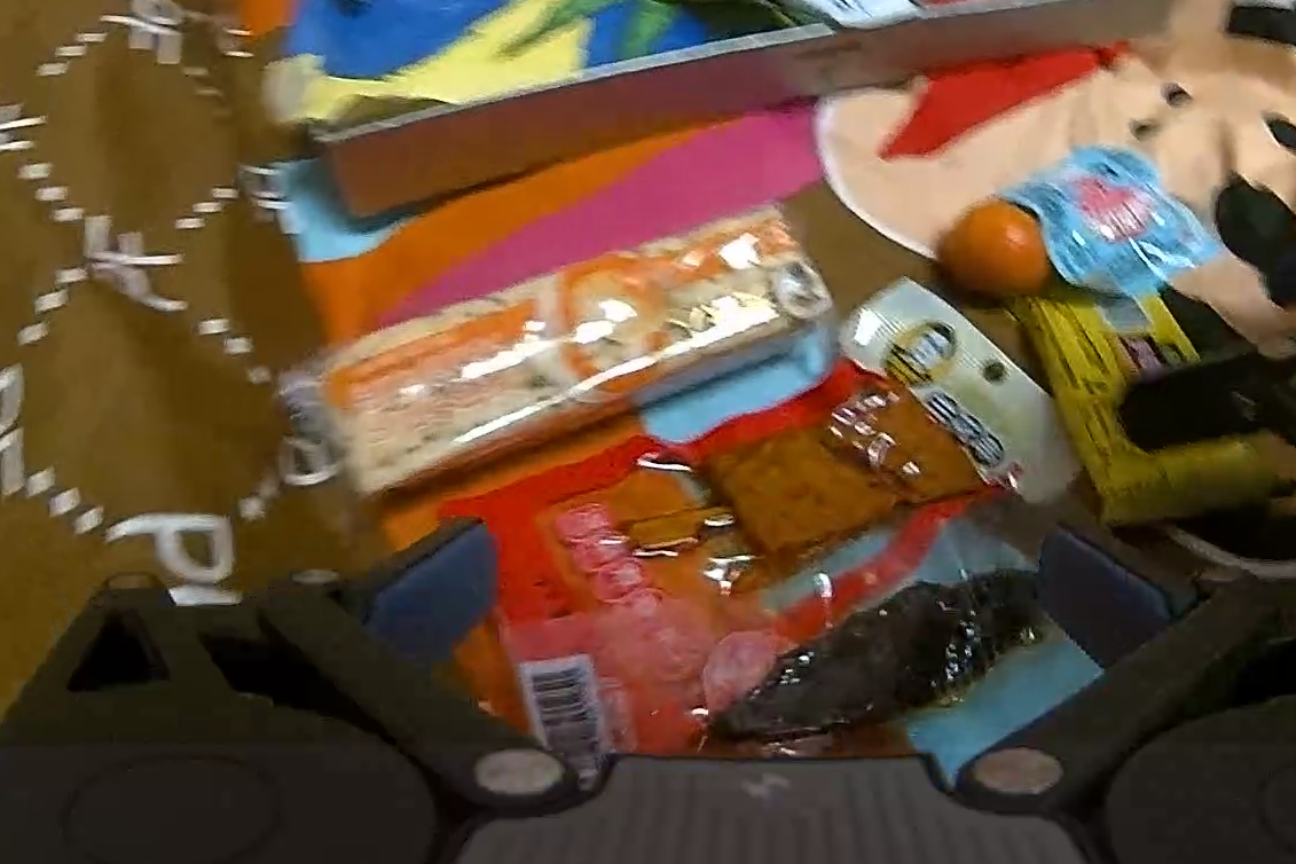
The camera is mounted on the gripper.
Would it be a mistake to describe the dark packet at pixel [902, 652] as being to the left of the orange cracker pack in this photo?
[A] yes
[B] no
[A] yes
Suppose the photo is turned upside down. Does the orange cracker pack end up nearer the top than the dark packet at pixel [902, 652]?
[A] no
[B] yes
[A] no
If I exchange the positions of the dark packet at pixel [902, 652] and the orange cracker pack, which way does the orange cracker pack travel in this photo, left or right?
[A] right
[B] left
[A] right
